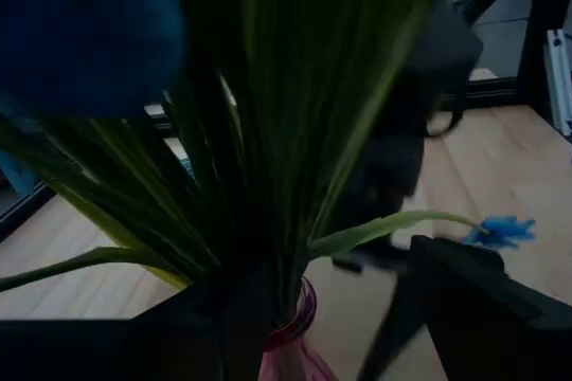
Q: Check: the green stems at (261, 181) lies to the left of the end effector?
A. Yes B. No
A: A.
